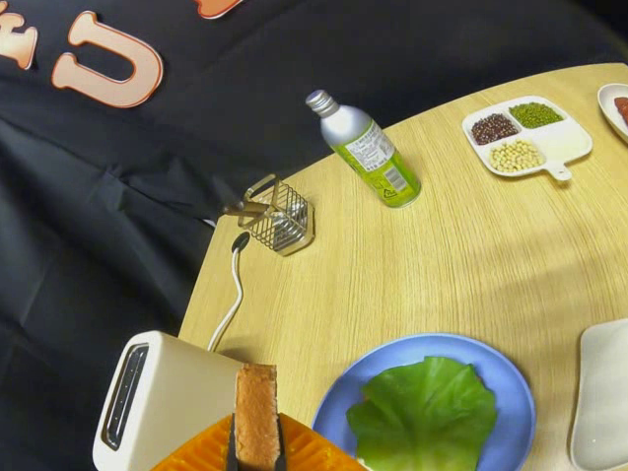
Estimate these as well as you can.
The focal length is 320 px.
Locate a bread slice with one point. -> <256, 433>
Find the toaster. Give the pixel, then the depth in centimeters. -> <155, 406>, 25.2 centimeters
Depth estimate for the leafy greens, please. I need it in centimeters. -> 21.1
